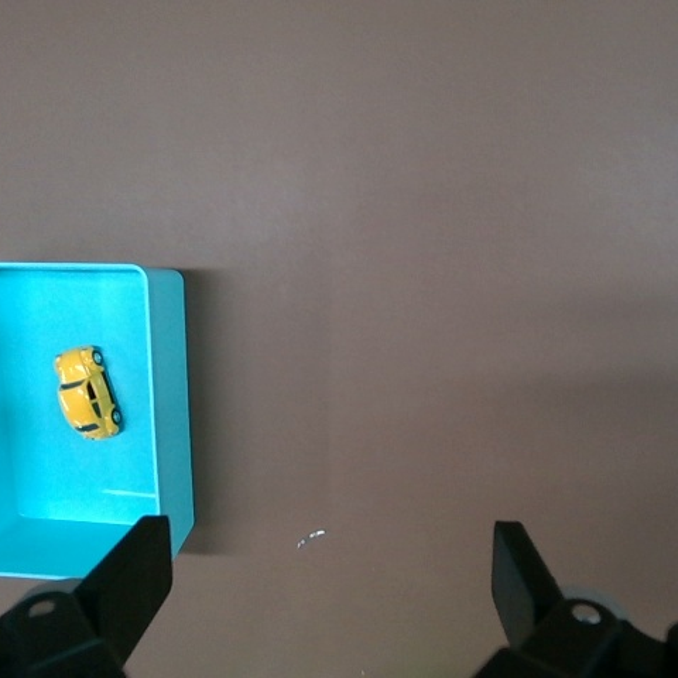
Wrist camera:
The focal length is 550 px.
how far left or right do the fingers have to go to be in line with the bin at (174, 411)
Estimate: 0.192 m to the left.
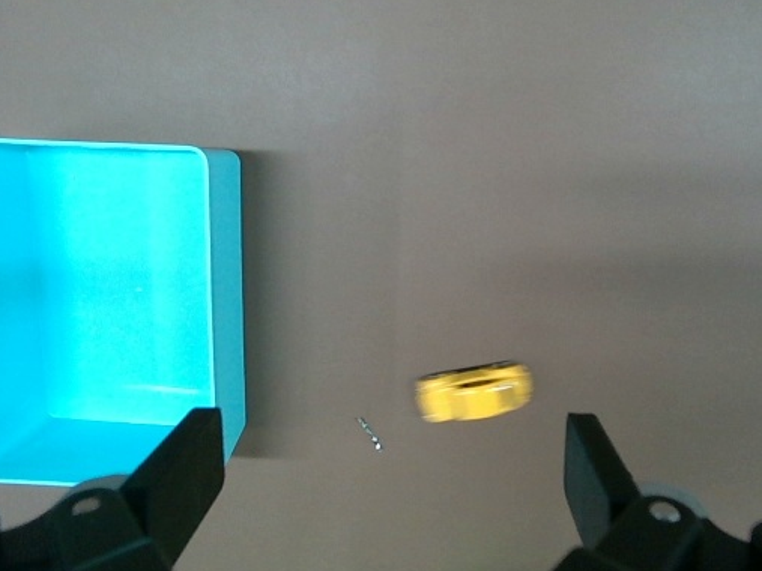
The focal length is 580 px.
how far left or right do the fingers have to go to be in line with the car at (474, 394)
Estimate: 0.052 m to the right.
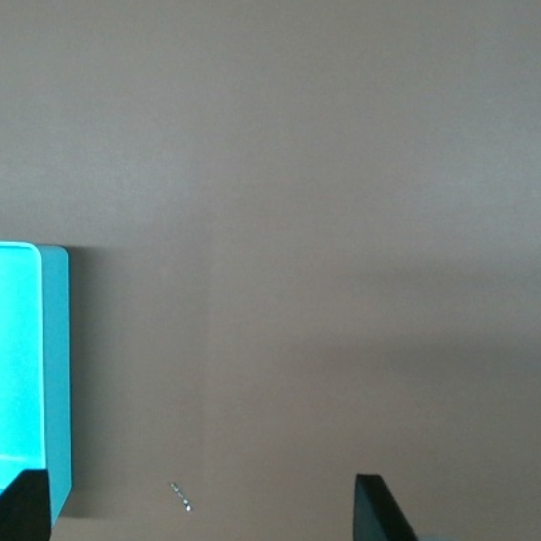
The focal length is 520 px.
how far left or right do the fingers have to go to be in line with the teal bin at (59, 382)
Estimate: 0.184 m to the left.
